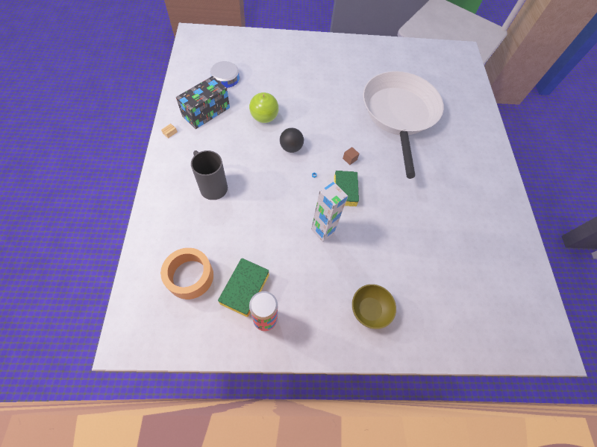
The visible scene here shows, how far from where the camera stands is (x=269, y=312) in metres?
0.639

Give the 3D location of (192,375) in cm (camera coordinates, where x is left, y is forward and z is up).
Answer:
(42.6, 139.6, -60.8)

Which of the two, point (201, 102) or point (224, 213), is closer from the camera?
point (224, 213)

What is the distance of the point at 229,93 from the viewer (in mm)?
1056

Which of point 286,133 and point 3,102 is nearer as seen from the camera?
point 286,133

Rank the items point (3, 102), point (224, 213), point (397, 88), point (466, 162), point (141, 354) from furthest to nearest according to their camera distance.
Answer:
point (3, 102) > point (397, 88) > point (466, 162) > point (224, 213) > point (141, 354)

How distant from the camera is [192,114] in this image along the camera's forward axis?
935mm

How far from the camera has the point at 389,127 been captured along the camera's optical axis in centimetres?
98.2

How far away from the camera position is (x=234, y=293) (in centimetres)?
75.4

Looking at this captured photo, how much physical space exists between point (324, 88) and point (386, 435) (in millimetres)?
1042

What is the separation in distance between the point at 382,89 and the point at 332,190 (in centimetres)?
56.3

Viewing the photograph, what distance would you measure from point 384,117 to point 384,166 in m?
0.179

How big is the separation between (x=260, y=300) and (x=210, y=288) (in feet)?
0.624

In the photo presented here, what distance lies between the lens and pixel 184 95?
3.083 ft

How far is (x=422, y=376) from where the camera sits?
1.447 m

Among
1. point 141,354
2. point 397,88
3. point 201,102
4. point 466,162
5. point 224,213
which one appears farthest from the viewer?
point 397,88

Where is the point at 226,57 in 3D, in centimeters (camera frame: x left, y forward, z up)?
(23.2, 112.4, 53.6)

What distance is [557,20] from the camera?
1702 millimetres

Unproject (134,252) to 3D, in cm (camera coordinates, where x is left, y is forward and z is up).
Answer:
(38.2, 81.3, -6.9)

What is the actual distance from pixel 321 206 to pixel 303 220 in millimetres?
144

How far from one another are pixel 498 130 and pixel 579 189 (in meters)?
1.291

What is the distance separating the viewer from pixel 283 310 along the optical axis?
77.6cm

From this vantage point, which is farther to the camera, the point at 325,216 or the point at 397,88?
the point at 397,88
